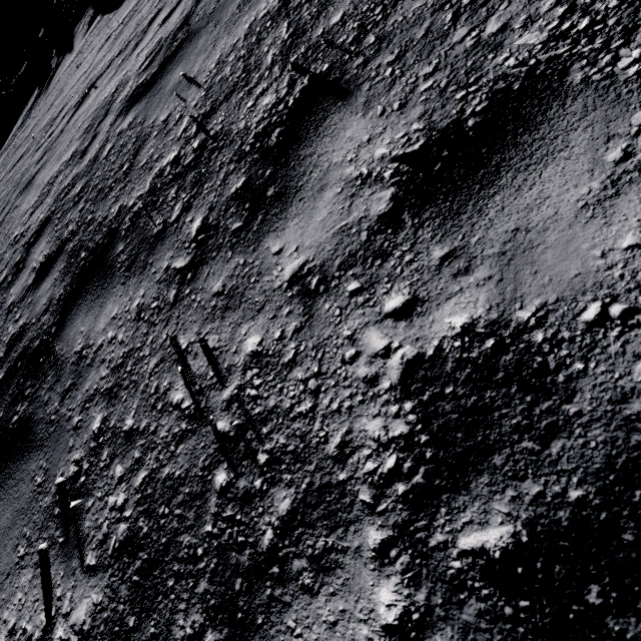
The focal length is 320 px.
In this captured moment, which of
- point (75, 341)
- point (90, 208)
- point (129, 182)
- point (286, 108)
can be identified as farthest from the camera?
point (90, 208)

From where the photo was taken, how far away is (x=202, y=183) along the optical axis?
218 centimetres

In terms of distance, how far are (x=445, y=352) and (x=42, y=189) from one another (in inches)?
261

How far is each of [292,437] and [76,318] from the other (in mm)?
2375

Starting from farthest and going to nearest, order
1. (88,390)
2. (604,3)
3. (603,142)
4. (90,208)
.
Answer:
(90,208)
(88,390)
(604,3)
(603,142)

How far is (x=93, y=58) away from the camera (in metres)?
8.16

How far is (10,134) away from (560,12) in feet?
154

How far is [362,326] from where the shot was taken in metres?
1.14

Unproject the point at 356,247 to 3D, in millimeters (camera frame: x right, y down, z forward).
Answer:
(141, -289, 1273)

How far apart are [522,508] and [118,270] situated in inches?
109

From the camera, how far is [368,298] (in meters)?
1.16

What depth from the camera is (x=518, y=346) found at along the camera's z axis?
2.82 feet

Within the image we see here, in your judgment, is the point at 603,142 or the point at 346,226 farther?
the point at 346,226

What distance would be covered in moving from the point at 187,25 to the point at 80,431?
445cm

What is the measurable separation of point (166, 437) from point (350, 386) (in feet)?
3.23

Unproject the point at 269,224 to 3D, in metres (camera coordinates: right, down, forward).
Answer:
(-0.26, -0.49, 1.63)

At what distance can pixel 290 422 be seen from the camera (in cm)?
117

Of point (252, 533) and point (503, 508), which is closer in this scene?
point (503, 508)

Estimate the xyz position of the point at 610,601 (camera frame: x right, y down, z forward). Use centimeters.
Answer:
(57, 55, 63)

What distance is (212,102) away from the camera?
8.39 ft

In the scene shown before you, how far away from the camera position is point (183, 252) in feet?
6.58

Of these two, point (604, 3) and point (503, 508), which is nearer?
point (503, 508)

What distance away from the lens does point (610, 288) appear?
79 centimetres
